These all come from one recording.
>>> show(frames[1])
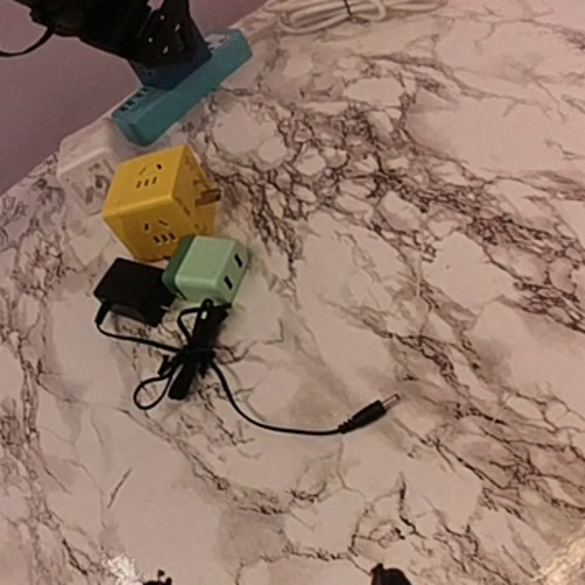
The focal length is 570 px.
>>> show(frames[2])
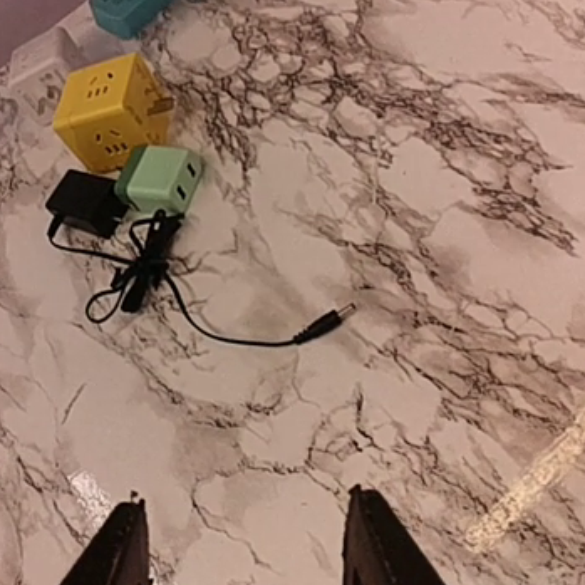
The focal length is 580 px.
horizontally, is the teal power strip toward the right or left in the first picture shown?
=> Left.
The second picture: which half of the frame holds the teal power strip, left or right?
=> Left.
